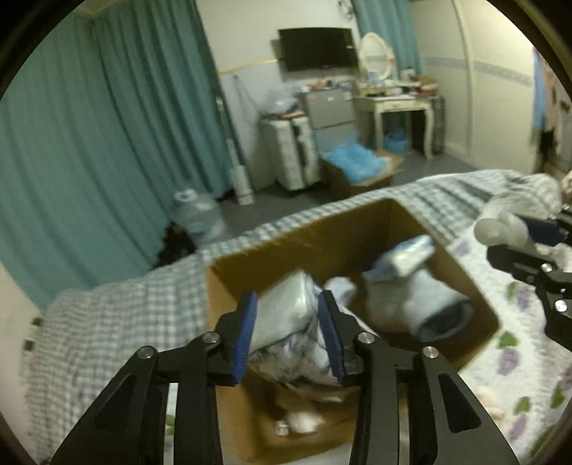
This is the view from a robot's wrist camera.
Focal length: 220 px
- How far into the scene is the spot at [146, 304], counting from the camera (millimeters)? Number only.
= 319
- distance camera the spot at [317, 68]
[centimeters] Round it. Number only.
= 148
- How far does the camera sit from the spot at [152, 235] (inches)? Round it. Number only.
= 59
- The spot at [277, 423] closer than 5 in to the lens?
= no
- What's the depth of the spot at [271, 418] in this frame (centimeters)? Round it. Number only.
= 16
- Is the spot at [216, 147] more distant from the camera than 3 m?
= no
